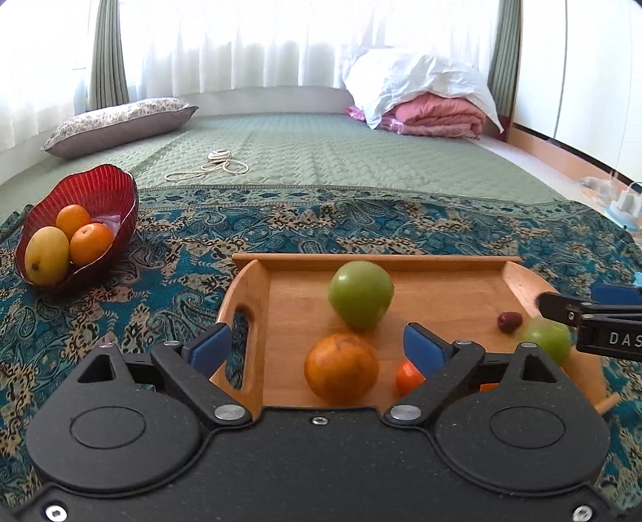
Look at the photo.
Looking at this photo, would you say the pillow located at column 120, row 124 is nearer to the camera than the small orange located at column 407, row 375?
nope
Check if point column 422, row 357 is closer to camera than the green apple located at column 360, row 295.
yep
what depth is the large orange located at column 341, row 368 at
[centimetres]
18.4 cm
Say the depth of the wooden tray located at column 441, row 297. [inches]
12.3 in
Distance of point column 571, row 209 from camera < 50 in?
yep
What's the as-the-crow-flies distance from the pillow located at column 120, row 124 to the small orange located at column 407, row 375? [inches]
49.2 in
